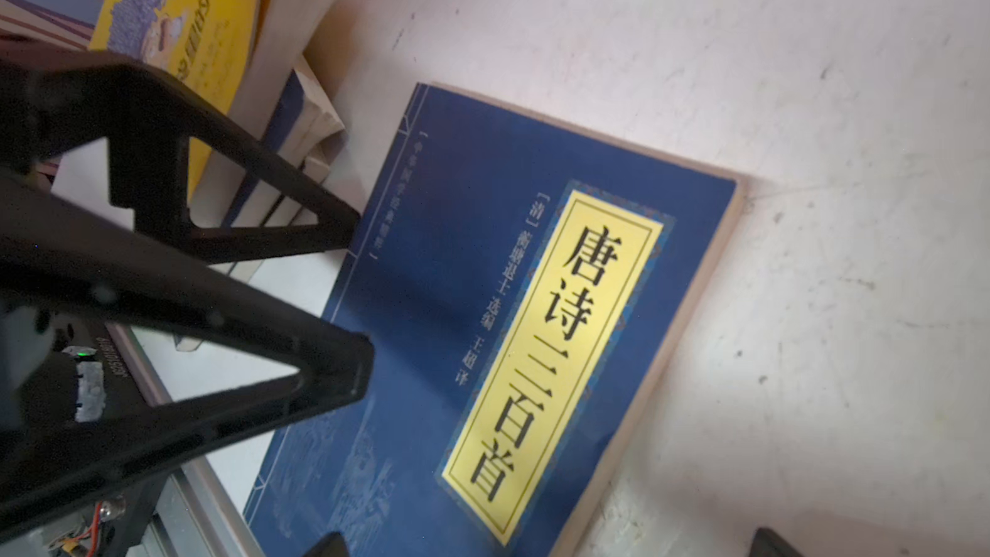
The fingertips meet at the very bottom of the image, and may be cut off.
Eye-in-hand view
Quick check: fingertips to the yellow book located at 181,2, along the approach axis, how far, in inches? about 7.4in
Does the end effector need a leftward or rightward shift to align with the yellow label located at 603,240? right
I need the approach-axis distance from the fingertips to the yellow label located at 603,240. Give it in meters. about 0.062m
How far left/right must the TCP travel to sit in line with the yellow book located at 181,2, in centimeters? left by 18.7cm
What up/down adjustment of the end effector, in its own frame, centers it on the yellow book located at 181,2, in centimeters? up by 12.4cm
